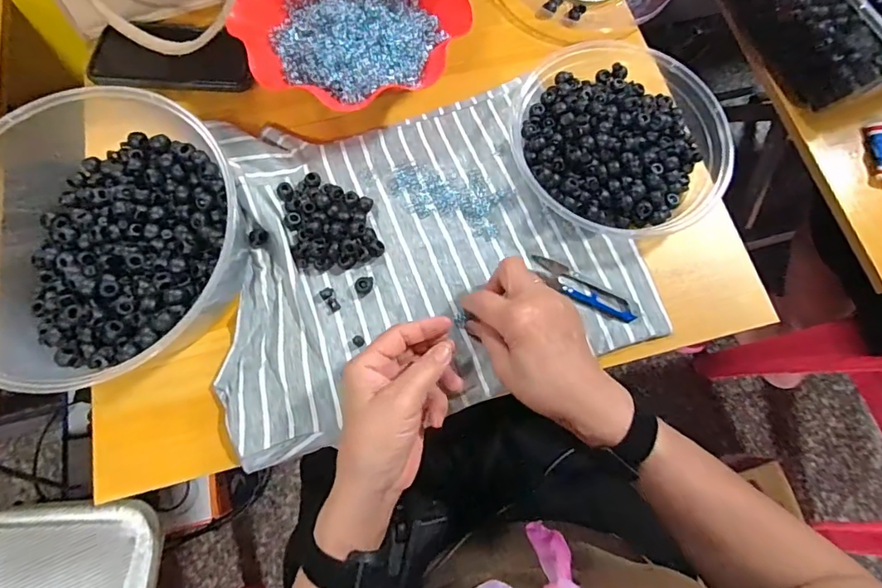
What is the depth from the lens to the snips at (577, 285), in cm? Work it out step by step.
Opposite edges: (530, 260), (635, 320)
True size parallel to the image plane ≈ 10.9 cm
Size in pixels = √((635 − 530)² + (320 − 260)²) = 121 px
Focal length ≈ 490 px
Distance = focal length × true size ÷ size in pixels = 490 × 10.9 ÷ 121 = 44.1 cm
